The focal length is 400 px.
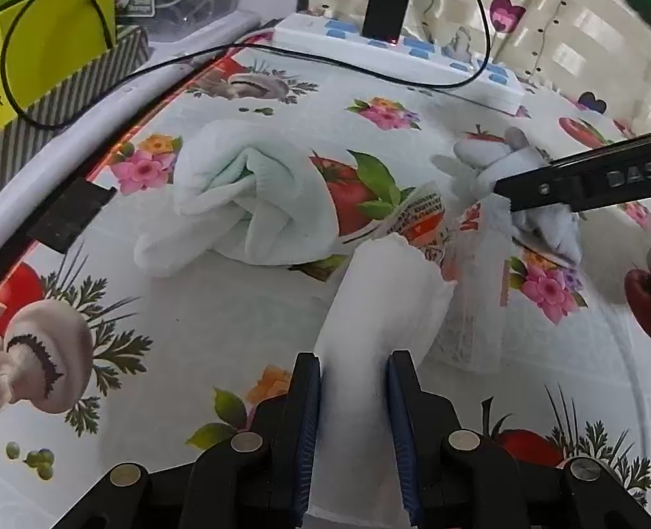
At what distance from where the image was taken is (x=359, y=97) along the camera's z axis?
1.021ft

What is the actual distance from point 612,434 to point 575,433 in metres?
0.026

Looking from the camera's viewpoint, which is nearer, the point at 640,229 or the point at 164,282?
the point at 164,282

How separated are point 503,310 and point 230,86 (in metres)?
0.262

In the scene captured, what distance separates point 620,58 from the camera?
362 millimetres

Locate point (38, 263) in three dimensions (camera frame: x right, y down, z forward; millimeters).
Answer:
(-145, 0, 164)

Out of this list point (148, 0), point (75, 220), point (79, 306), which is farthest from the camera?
point (148, 0)

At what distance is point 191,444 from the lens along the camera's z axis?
12.9cm

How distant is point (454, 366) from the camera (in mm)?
164

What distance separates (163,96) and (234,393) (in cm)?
28.6

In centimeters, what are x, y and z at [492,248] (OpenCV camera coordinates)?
(7.4, -0.7, 16.8)

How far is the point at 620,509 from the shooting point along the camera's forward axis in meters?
0.048

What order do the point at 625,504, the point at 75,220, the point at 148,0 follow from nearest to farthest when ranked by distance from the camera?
the point at 625,504
the point at 75,220
the point at 148,0

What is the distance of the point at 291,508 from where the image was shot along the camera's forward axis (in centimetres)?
6.6

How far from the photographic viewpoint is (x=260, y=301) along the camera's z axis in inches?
6.80

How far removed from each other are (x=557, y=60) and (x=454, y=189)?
344mm

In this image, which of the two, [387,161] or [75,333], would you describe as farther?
[387,161]

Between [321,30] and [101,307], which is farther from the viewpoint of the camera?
[321,30]

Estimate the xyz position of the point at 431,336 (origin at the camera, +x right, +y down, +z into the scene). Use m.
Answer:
(0.039, 0.027, 0.144)

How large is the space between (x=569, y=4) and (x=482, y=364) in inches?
17.76

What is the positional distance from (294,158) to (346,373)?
0.294ft

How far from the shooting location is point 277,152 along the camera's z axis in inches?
6.21

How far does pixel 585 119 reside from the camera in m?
0.413
